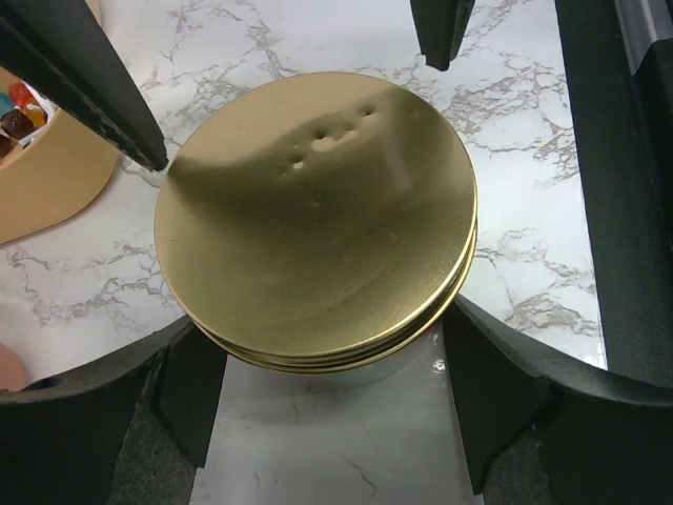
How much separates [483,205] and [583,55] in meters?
0.106

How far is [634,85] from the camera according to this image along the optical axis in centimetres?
19.8

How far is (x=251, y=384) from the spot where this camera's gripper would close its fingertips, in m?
0.044

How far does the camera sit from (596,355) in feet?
0.459

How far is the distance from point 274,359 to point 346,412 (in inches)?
2.60

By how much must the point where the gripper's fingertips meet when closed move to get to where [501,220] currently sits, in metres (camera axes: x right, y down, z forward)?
(0.066, -0.032, 0.017)

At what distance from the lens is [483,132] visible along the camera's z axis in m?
0.185

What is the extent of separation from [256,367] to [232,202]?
3.01 inches

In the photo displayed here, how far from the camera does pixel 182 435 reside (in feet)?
0.324

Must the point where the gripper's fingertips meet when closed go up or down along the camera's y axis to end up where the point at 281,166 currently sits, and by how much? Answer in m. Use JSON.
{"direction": "up", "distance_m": 0.041}

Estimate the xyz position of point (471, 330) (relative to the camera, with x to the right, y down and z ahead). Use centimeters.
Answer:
(3.6, 2.2, 11.6)

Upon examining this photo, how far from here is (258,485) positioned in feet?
0.454

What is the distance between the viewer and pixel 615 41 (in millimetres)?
210

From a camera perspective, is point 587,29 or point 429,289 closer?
point 429,289

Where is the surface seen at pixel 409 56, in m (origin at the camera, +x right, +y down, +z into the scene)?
(0.034, -0.102, 0.211)

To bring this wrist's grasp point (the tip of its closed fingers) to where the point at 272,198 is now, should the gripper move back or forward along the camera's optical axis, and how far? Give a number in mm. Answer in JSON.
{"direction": "back", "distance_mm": 47}

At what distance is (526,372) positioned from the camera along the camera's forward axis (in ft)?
0.268

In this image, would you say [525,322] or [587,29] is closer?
[525,322]

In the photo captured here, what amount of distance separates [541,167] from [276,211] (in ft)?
0.416

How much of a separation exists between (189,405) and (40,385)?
0.036 metres

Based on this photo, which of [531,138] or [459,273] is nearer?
[459,273]

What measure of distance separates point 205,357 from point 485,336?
7.6 cm

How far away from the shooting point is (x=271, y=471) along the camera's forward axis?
0.140m

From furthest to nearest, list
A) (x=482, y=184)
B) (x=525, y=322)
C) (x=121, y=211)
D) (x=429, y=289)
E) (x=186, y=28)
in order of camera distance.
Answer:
(x=186, y=28)
(x=121, y=211)
(x=482, y=184)
(x=525, y=322)
(x=429, y=289)

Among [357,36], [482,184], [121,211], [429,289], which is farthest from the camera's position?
[357,36]

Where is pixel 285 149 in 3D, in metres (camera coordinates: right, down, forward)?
(-0.015, -0.027, 0.108)

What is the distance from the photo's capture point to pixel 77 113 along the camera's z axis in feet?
0.269
